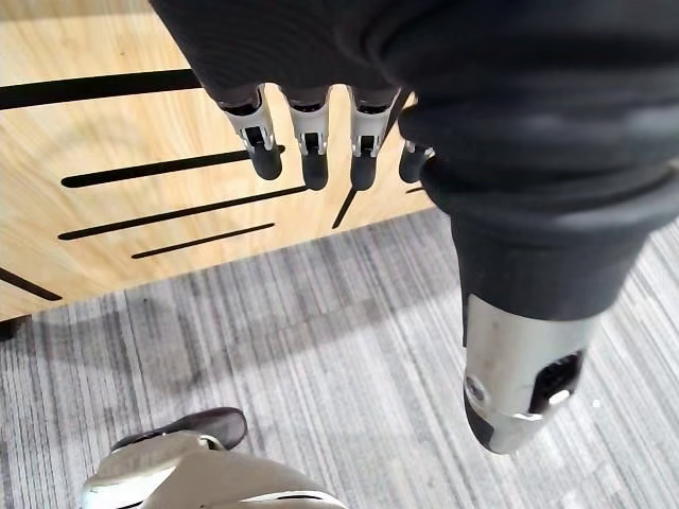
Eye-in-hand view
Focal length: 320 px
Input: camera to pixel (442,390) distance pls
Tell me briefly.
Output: 25.9 inches.
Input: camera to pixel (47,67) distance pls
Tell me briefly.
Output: 7.5 inches.
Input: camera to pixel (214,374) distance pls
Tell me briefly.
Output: 23.1 inches.
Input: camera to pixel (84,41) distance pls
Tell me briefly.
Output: 7.3 inches.
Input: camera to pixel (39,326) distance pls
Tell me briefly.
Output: 22.0 inches.
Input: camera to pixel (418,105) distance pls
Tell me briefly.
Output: 2.5 inches.
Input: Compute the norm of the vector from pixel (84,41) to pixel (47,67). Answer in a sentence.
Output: I get 1.2 inches.
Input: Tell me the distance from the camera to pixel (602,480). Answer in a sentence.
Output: That's 26.1 inches.
